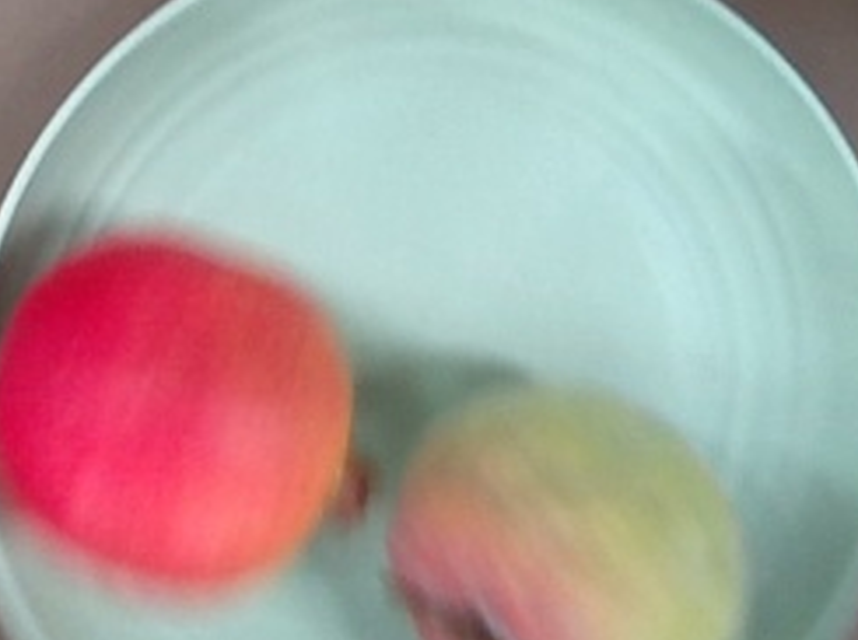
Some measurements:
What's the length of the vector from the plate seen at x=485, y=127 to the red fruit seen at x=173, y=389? 119 mm.
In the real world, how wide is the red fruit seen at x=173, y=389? 76 mm.
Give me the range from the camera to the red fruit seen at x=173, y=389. 266 mm.
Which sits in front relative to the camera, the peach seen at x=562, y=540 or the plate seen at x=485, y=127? The peach.
